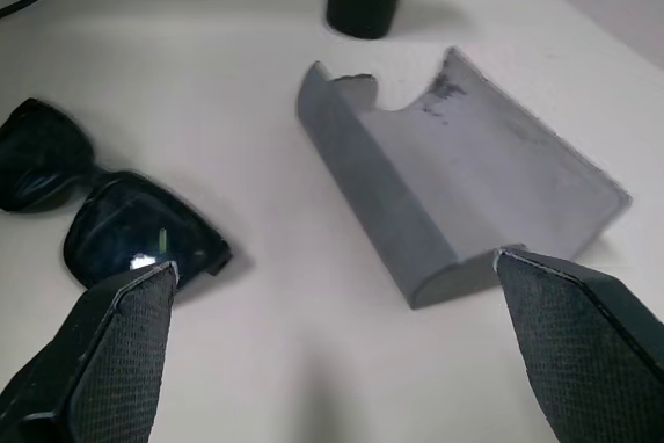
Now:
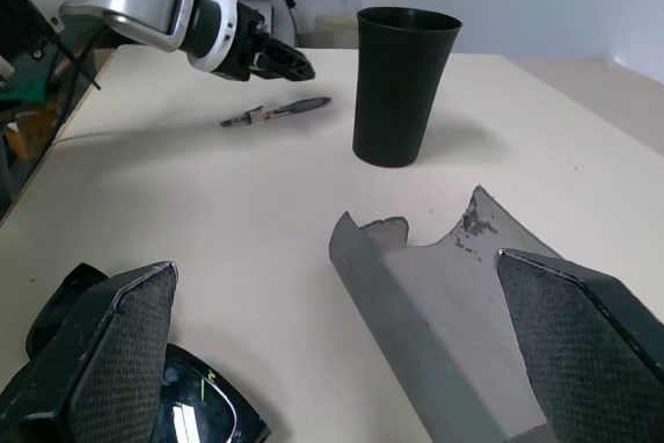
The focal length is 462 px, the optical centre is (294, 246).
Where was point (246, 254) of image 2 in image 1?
[209, 107]
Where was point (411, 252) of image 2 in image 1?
[380, 114]
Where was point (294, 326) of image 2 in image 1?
[258, 172]
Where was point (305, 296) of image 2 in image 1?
[270, 147]
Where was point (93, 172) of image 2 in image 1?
[39, 21]
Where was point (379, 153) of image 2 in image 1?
[351, 21]
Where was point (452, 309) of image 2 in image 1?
[416, 163]
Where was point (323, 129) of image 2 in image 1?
out of view
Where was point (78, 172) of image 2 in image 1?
[22, 19]
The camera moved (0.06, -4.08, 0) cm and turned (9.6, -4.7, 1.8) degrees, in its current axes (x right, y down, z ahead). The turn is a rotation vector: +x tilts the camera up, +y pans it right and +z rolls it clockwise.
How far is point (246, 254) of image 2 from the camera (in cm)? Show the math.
Match in image 1: (209, 107)
Lens distortion: small
Corrected for the turn = (209, 107) rotated by (-9.6, 4.7, -1.8) degrees = (247, 191)
Shift in y = 191 - 254 = -63 px
Pixels from centre = 191 - 246 = -55 px
Depth = (focal length * move down - pixels from centre * move ahead) / shift = (462 * (-4.08) - (-55) * 0) / (-63) = (-1884.96 - 0) / (-63) = -1884.96 / (-63) = 29.9 cm
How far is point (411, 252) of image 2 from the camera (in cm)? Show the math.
Match in image 1: (380, 114)
Lens distortion: small
Corrected for the turn = (380, 114) rotated by (-9.6, 4.7, -1.8) degrees = (413, 190)
Shift in y = 190 - 252 = -62 px
Pixels from centre = 190 - 246 = -56 px
Depth = (focal length * move down - pixels from centre * move ahead) / shift = (462 * (-4.08) - (-56) * 0) / (-62) = (-1884.96 - 0) / (-62) = -1884.96 / (-62) = 30.4 cm
